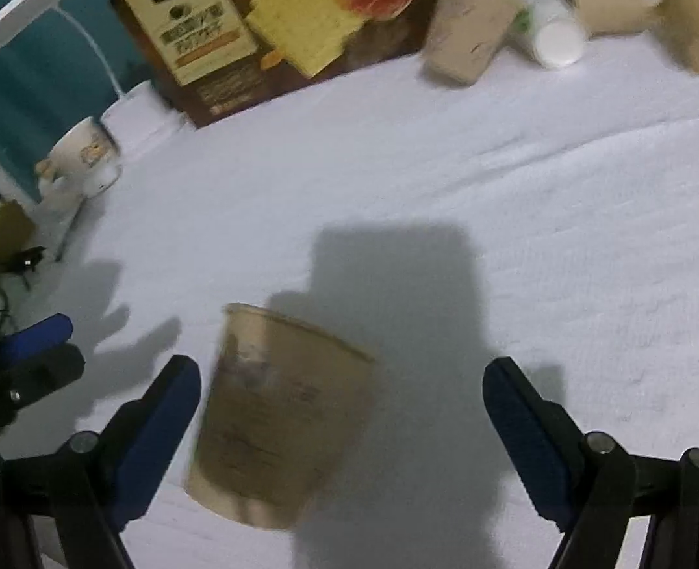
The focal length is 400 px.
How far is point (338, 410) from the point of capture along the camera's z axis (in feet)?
0.501

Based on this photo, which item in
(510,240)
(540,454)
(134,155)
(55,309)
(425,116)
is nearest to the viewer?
(540,454)

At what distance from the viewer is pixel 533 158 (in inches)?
9.22

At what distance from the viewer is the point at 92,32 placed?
41.7 centimetres

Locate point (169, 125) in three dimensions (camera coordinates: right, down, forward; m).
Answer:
(-0.255, -0.221, 0.492)

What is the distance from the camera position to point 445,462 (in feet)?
0.524

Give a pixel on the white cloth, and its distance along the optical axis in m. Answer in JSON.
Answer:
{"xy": [593, 237], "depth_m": 0.188}

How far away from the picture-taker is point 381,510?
0.157 metres

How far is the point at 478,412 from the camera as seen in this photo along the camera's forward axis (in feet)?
0.548

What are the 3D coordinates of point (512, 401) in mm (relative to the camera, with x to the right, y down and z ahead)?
(41, 30, 92)

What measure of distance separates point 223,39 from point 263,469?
0.418 meters

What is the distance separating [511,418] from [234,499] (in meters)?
0.102

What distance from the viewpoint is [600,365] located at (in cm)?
15.4

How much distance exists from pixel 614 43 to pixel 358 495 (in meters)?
0.421

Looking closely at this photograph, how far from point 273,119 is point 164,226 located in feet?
0.528

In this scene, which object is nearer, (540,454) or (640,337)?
(540,454)

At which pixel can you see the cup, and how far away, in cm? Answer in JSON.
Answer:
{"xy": [280, 419], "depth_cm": 14.0}

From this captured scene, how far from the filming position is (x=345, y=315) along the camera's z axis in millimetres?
224

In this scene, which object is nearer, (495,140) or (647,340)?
(647,340)
